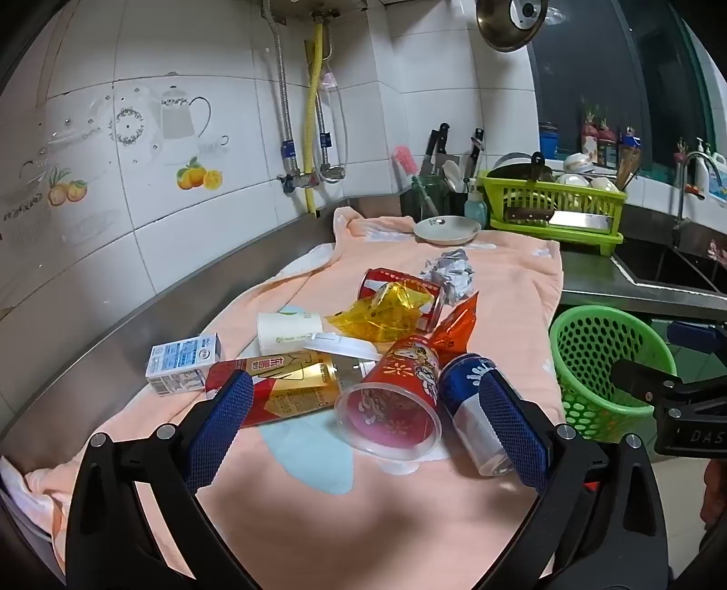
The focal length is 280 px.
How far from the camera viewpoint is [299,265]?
574 millimetres

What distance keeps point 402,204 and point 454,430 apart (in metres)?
0.676

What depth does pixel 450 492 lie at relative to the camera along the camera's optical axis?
0.603ft

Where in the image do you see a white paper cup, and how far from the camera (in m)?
[289, 331], 0.340 m

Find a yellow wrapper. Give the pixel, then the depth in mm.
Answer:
[385, 313], 298 mm

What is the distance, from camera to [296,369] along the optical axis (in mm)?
260

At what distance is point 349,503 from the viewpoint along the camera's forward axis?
0.186 m

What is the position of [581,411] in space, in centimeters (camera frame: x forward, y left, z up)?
(28.9, -31.3, -17.1)

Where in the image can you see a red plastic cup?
(395, 400)

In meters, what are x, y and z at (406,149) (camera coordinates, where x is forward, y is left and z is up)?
(0.735, -0.121, 0.418)

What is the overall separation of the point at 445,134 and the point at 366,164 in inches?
12.45

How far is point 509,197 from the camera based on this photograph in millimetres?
596

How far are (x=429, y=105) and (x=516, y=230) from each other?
0.549m

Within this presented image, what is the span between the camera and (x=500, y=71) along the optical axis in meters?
0.635

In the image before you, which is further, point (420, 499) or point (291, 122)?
point (291, 122)

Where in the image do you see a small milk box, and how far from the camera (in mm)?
(182, 363), 287 mm

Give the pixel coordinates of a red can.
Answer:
(372,281)

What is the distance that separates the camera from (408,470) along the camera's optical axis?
212mm

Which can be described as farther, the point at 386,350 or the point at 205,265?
the point at 205,265

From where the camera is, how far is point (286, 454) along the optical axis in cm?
23.5

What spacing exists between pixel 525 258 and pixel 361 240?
43.8 centimetres

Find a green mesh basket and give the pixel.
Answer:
(604, 363)

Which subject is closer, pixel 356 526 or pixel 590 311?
pixel 356 526
